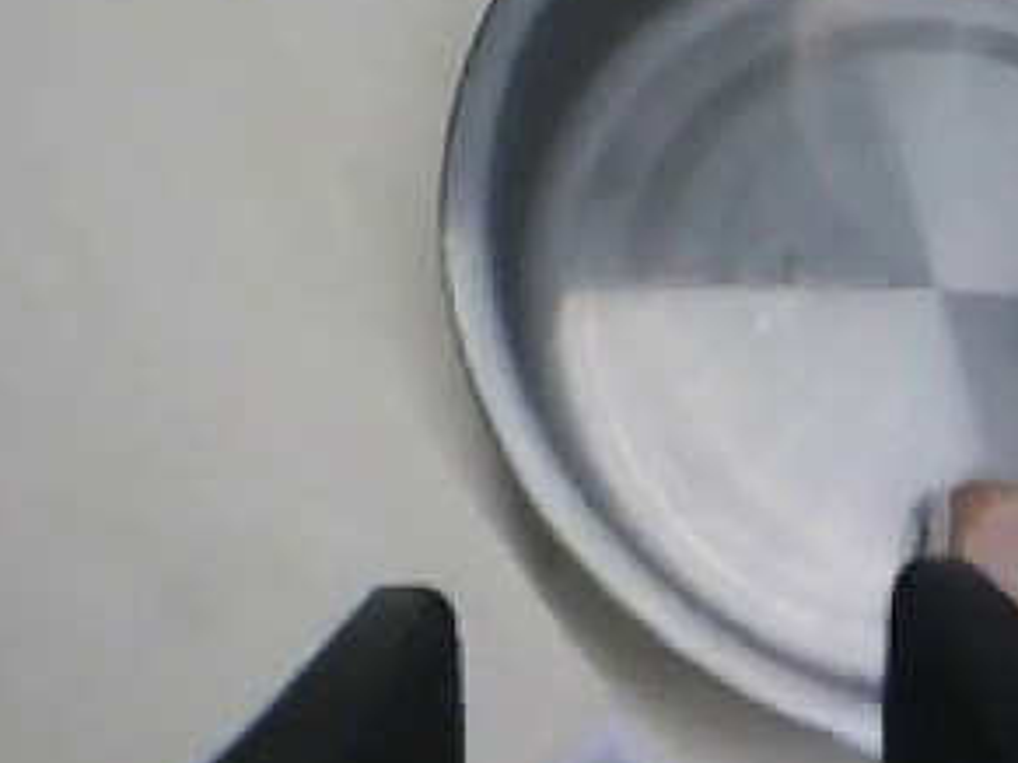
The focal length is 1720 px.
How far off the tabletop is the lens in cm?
Roughly 29.5 centimeters
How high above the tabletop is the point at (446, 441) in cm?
Roughly 0.0 centimeters
